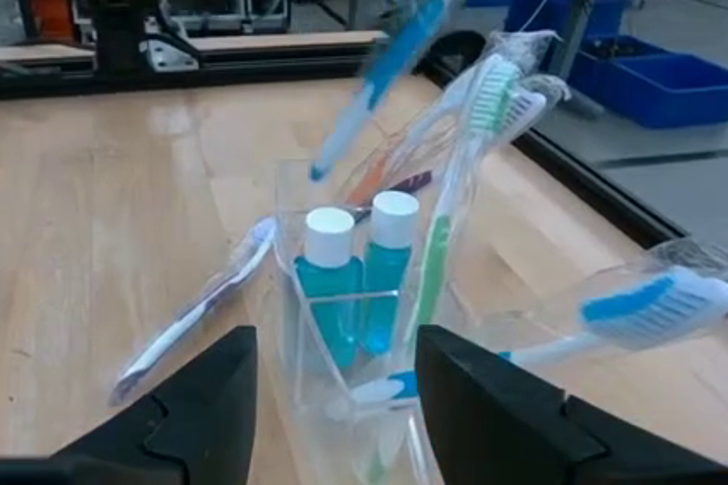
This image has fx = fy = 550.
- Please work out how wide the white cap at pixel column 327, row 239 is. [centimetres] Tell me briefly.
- Somewhere near 2.1 centimetres.
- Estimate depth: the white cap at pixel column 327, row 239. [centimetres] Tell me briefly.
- It's about 24.1 centimetres away.
